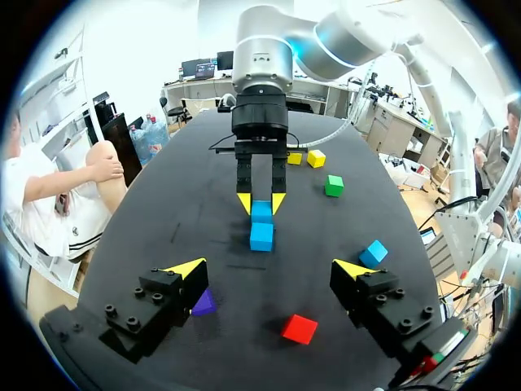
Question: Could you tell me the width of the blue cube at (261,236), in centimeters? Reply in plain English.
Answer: The width of the blue cube at (261,236) is 3.0 centimeters.

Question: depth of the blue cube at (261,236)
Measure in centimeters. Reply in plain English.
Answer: In this image, the depth of the blue cube at (261,236) is roughly 22.9 centimeters.

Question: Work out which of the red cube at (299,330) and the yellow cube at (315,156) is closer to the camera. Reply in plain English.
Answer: Of the red cube at (299,330) and the yellow cube at (315,156), the camera is closer to the red cube.

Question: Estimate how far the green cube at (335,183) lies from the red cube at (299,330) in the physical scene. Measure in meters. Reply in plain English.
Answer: The straight-line distance between the red cube at (299,330) and the green cube at (335,183) is 0.261 meters.

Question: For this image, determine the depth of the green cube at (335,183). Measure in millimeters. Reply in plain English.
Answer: Relative to the camera, the green cube at (335,183) sits at a depth of 314 millimeters.

